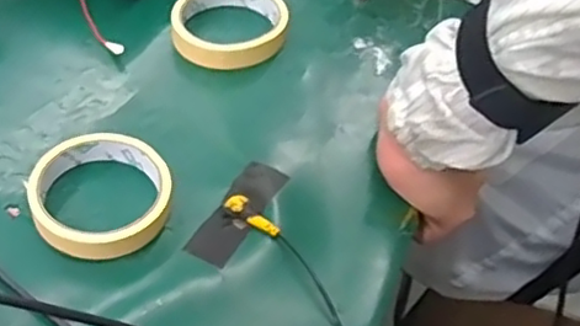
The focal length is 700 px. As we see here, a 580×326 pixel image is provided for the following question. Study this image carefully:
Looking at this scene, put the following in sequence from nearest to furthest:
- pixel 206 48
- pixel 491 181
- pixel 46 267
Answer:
pixel 46 267 → pixel 206 48 → pixel 491 181

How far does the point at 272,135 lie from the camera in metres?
0.501

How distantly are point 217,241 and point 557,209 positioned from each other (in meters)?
0.462

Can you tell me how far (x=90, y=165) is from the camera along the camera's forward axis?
0.460 m

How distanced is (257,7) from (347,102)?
0.405 feet

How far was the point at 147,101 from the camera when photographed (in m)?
0.514

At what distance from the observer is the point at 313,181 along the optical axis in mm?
471

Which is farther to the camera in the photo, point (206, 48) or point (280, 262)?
point (206, 48)

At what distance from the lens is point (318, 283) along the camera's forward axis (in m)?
0.415

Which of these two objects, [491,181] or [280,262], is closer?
[280,262]

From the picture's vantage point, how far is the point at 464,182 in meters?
0.460

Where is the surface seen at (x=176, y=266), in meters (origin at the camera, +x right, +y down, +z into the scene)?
(-0.068, 0.062, 0.414)

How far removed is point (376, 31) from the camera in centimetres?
59.3

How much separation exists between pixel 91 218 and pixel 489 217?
484mm

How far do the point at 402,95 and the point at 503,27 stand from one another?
2.96 inches

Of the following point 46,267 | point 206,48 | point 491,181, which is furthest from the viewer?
point 491,181

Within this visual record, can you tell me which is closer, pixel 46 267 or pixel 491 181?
pixel 46 267

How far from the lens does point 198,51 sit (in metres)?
0.543

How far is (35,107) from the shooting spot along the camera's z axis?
495 mm

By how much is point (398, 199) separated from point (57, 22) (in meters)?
0.309

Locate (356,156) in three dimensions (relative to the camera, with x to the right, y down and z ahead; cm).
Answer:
(4.1, -0.3, 49.4)

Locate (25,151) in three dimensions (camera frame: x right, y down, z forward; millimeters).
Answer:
(-183, -9, 464)

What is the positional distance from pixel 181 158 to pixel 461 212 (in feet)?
0.602
